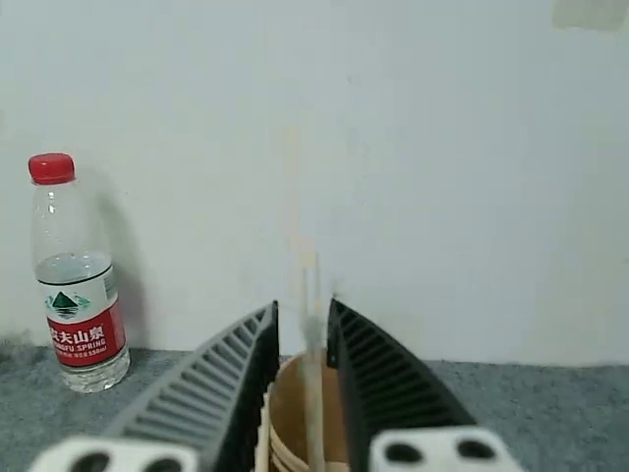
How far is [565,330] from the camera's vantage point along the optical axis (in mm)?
477

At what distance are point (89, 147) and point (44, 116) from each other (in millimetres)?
41

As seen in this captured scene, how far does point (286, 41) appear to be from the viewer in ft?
1.126

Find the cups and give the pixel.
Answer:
[296,424]

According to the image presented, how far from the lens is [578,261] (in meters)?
0.441

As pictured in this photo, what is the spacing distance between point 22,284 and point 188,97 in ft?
0.887

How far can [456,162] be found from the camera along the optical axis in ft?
1.289

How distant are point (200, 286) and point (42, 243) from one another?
14.5 cm

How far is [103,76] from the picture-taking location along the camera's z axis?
13.97 inches

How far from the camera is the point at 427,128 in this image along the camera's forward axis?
378 millimetres

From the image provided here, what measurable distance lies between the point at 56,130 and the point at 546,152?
0.418 metres

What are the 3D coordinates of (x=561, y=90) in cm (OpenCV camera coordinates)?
(21.0, -11.4, 36.6)

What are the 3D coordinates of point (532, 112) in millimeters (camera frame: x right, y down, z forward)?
(190, -98, 374)

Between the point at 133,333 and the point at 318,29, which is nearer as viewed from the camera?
the point at 318,29

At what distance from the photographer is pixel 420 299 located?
460mm

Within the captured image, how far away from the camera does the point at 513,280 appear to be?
0.450 metres
